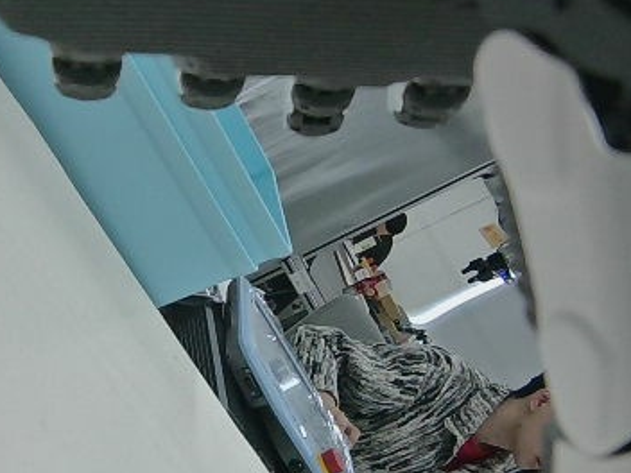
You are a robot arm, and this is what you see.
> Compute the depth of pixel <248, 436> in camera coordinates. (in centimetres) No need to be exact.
82
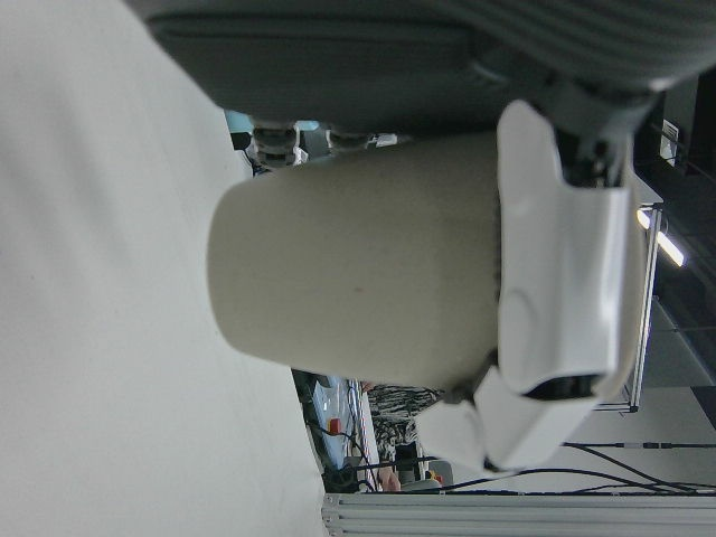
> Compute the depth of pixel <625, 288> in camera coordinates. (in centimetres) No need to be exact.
8
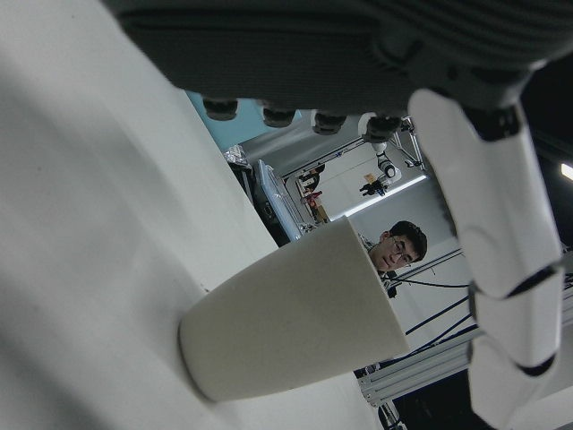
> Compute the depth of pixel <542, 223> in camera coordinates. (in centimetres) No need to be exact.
8
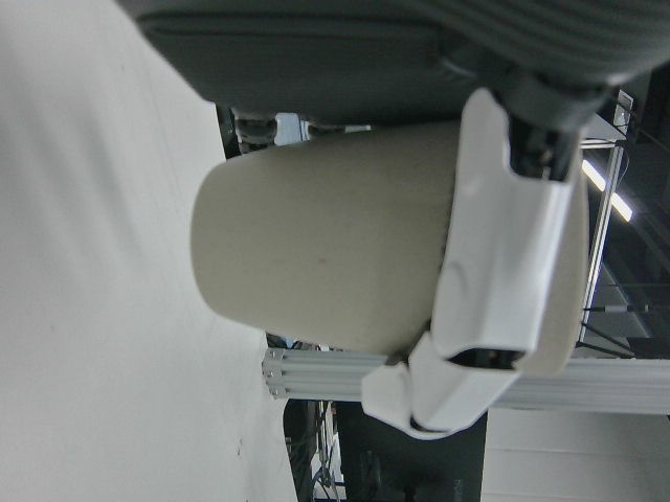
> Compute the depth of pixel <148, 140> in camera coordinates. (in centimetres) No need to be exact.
37
